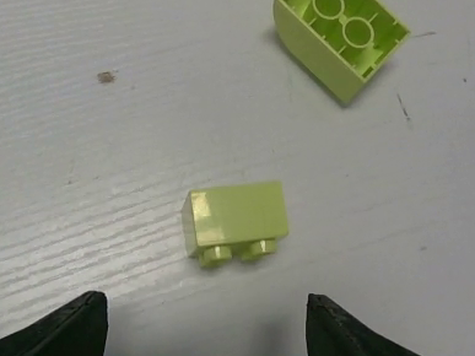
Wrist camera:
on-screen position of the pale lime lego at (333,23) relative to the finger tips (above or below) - above
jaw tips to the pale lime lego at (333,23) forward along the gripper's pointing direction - 106 mm
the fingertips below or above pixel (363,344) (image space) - above
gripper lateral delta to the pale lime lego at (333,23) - 48 mm right
